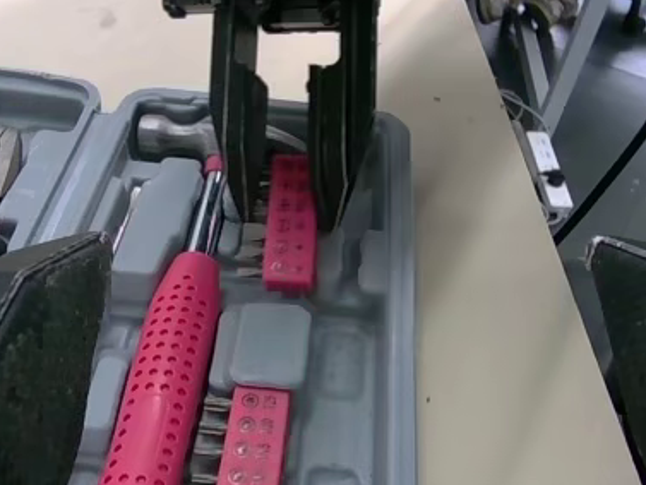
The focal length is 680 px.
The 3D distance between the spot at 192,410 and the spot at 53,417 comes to 11.0 cm.
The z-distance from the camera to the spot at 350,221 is 24.7 cm.
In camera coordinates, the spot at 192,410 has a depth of 18.2 cm.
